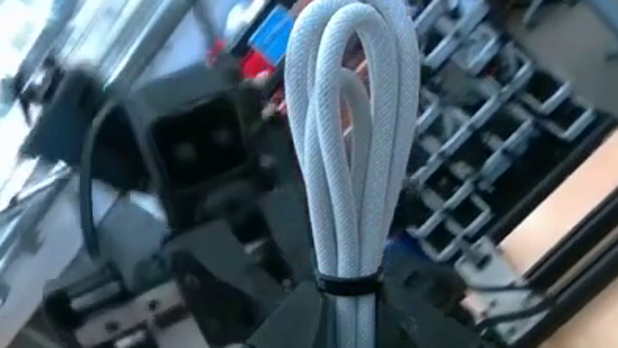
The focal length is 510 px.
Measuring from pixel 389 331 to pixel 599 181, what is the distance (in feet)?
1.907

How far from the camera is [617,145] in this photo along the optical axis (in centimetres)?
59.8

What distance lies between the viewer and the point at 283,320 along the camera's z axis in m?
0.081

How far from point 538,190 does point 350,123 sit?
2.101 m

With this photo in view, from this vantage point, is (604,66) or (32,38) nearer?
(604,66)

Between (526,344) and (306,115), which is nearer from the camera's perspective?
(306,115)

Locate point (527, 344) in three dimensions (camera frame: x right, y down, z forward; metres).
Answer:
(0.211, 0.165, 0.483)

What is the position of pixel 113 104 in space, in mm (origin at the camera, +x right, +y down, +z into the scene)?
(-102, -36, 266)

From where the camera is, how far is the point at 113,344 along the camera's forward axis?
21.5 cm

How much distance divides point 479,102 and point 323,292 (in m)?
2.119

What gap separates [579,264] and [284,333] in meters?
0.507

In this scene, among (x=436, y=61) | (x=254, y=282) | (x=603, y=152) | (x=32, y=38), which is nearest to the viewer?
(x=254, y=282)

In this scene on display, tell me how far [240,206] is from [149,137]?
0.051m

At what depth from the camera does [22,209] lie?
166.04 inches

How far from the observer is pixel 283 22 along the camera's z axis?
6.799 feet

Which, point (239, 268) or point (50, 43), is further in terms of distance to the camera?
point (50, 43)

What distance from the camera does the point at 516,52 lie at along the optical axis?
2007mm

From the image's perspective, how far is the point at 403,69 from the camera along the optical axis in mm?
90

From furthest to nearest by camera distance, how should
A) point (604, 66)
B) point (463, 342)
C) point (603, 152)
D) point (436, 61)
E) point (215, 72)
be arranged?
point (604, 66) > point (436, 61) > point (603, 152) > point (215, 72) > point (463, 342)

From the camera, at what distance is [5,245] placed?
4.213 metres

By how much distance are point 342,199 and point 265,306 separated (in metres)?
0.105

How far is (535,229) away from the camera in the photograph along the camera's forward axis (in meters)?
0.609

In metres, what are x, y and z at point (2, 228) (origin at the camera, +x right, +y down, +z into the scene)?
(-2.605, 0.458, 4.193)
